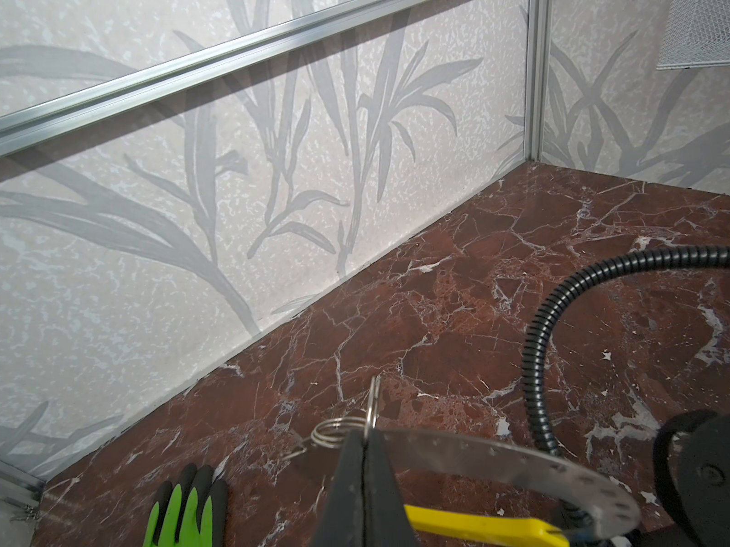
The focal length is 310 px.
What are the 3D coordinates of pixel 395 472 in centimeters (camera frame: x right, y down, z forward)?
(3.5, 20.7, 34.2)

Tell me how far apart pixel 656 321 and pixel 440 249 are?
1.089 feet

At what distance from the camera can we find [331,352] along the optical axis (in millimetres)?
495

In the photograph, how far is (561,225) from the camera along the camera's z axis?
22.38 inches

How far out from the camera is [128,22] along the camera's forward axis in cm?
36.2

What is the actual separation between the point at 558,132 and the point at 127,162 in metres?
0.89

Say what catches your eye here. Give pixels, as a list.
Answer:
- yellow segment [474,523]

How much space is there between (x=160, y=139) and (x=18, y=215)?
181 millimetres

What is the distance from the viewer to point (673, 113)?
578 mm

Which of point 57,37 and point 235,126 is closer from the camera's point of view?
point 57,37

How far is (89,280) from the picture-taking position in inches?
17.00

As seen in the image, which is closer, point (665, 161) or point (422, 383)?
point (422, 383)

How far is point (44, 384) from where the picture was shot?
17.59 inches

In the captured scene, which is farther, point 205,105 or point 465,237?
point 465,237

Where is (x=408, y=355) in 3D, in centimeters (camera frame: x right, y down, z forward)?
(6.4, 11.3, 45.1)

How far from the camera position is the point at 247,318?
584 millimetres

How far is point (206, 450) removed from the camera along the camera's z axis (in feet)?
1.40

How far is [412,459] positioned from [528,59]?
0.88 meters
